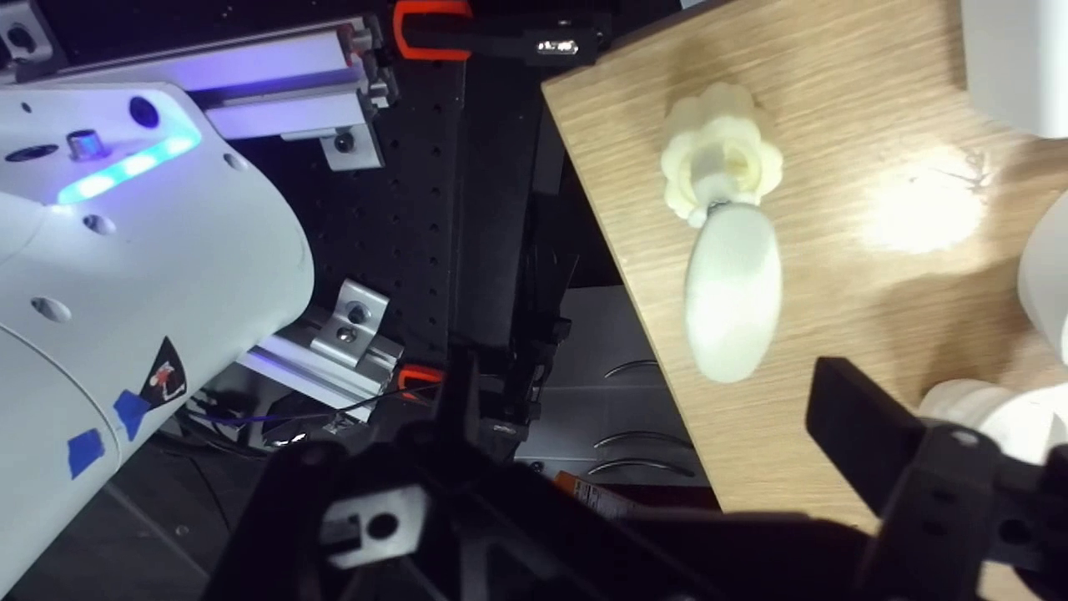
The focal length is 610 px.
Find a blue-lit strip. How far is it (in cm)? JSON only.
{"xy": [94, 184], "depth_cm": 27.1}
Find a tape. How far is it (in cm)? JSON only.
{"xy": [83, 445], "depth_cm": 24.1}
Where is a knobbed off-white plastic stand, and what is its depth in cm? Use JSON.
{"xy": [721, 159], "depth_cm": 24.8}
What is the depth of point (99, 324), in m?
0.251
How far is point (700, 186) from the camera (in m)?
0.243
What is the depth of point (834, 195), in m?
0.318
